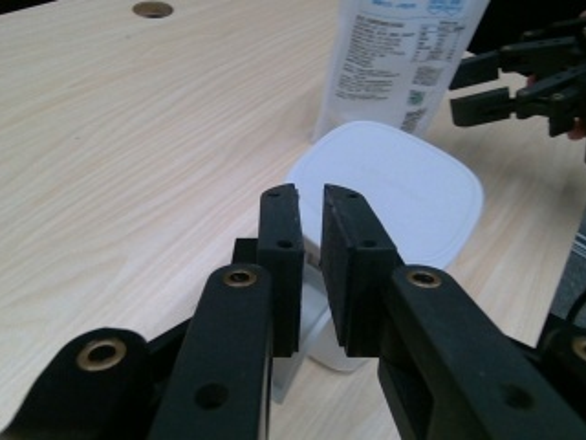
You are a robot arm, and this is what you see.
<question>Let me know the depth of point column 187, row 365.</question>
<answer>Roughly 56 millimetres from the viewpoint.</answer>
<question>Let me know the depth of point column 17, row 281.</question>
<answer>Roughly 236 millimetres from the viewpoint.</answer>
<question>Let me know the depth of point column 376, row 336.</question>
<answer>Roughly 88 millimetres from the viewpoint.</answer>
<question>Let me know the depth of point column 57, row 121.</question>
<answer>Roughly 332 millimetres from the viewpoint.</answer>
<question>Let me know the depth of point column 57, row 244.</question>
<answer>Roughly 257 millimetres from the viewpoint.</answer>
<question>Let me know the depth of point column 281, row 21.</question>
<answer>Roughly 512 millimetres from the viewpoint.</answer>
